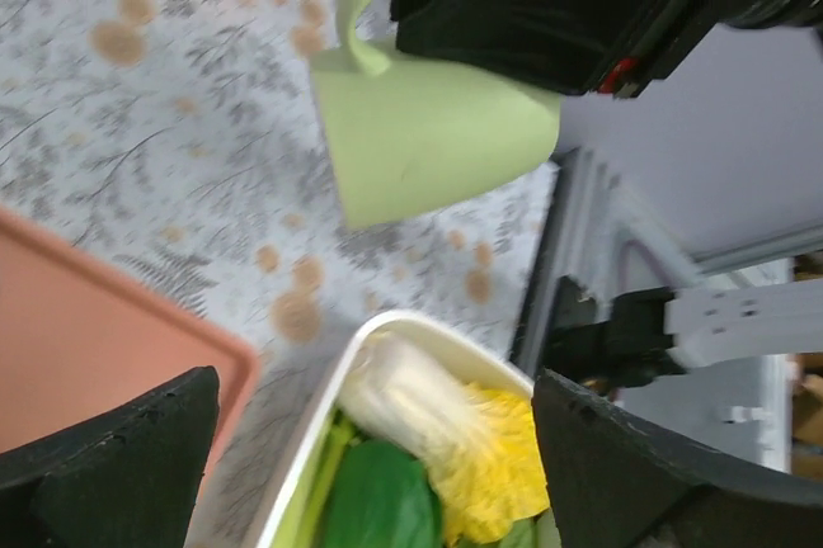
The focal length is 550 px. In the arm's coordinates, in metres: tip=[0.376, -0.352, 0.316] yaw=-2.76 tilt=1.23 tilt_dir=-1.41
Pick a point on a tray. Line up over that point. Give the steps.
Tray: pixel (81, 341)
Spot straight below the gripper: (157, 440)
Offset right in the image: about -0.059 m
Offset up in the image: about 0.062 m
Image right, in the arm's axes = (cos(yaw), sin(yaw)) = (cos(-2.76), sin(-2.76)) = (-0.928, -0.372)
Image up, in the arm's axes = (-sin(yaw), cos(yaw)) = (0.372, -0.928)
Move = offset right * image right + offset up * image up = -0.059 * (-0.928, -0.372) + 0.062 * (0.372, -0.928) = (0.078, -0.036) m
New position = tip + move = (0.376, -0.352) + (0.078, -0.036) = (0.454, -0.388) m
Distance to move = sqrt(0.078^2 + (-0.036)^2) = 0.086 m
Lined up before moving (within 0.02 m)? 0.086 >= 0.02, so no
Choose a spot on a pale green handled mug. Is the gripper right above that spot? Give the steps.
Pale green handled mug: pixel (441, 130)
Spot straight below the gripper: (157, 440)
Offset right in the image: about 0.045 m
Offset up in the image: about 0.109 m
Image right, in the arm's axes = (cos(yaw), sin(yaw)) = (cos(-2.76), sin(-2.76)) = (-0.928, -0.372)
Image up, in the arm's axes = (-sin(yaw), cos(yaw)) = (0.372, -0.928)
Move = offset right * image right + offset up * image up = 0.045 * (-0.928, -0.372) + 0.109 * (0.372, -0.928) = (-0.001, -0.118) m
New position = tip + move = (0.376, -0.352) + (-0.001, -0.118) = (0.375, -0.470) m
Distance to move = sqrt((-0.001)^2 + (-0.118)^2) = 0.118 m
Lined up (within 0.02 m)? 0.118 >= 0.02, so no
